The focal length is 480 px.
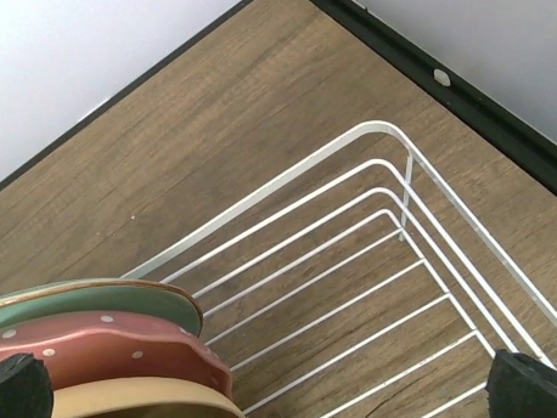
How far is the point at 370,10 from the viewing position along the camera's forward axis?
568 mm

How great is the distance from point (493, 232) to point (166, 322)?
25.3 cm

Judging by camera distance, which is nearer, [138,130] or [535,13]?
[535,13]

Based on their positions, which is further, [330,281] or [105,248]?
[105,248]

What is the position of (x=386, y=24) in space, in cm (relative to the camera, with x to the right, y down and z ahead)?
(12.4, -21.3, 55.3)

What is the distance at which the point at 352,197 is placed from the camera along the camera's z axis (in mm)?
418

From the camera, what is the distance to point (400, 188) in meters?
0.41

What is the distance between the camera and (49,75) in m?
0.55

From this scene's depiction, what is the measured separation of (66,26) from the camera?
1.714ft

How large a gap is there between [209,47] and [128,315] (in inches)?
15.75

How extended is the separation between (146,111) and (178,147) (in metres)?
0.08

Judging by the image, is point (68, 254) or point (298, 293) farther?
point (68, 254)

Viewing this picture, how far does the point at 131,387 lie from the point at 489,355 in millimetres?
235

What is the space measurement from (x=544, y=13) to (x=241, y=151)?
278mm

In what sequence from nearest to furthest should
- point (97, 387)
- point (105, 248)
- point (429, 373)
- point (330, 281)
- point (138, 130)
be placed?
point (97, 387) → point (429, 373) → point (330, 281) → point (105, 248) → point (138, 130)

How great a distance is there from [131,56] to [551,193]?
0.49m

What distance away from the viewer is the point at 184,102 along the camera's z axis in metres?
0.54

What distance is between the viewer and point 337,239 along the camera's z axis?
1.325 feet

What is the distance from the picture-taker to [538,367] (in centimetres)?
8.4

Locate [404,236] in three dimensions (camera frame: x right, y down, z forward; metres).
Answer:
(0.101, 0.022, 0.387)

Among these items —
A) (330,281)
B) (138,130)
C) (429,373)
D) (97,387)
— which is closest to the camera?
(97,387)

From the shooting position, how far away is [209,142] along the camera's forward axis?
50.0 centimetres

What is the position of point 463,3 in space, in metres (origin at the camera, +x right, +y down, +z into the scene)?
(0.161, -0.179, 0.416)
